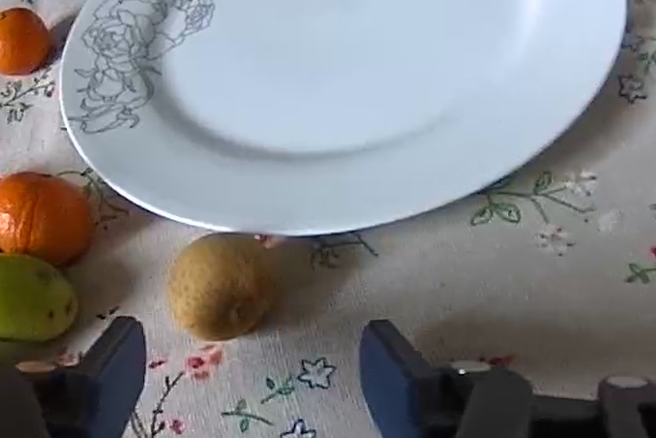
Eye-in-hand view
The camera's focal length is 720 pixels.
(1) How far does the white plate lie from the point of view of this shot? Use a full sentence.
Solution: The depth of the white plate is 9.7 inches.
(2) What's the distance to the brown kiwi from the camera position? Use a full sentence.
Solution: Along the camera's viewing axis, the brown kiwi is 7.0 inches out.
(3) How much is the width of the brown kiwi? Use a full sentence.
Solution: The brown kiwi has a width of 1.1 inches.
